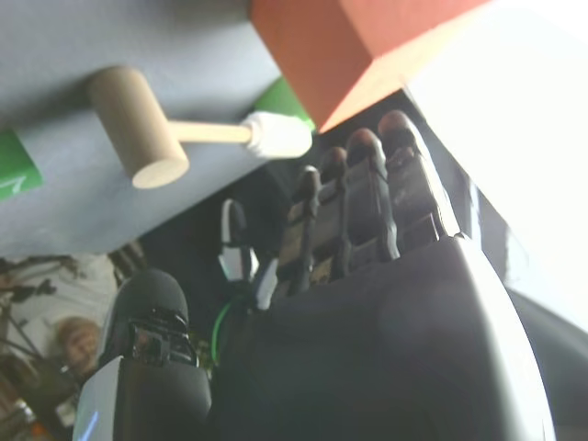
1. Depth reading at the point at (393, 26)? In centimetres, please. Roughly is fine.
15 centimeters
